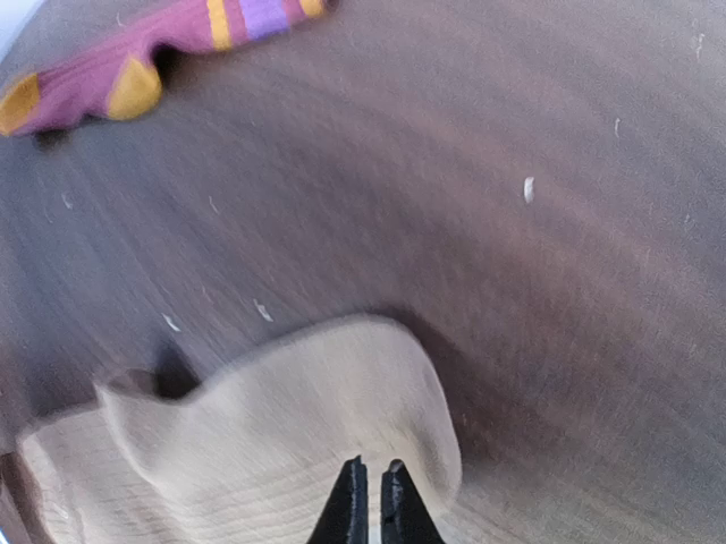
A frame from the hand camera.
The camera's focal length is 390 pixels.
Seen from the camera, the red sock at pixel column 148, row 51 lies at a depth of 7.1 inches.
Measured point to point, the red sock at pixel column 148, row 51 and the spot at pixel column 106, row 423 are 8.4 inches apart.
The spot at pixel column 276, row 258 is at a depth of 6.0 inches.
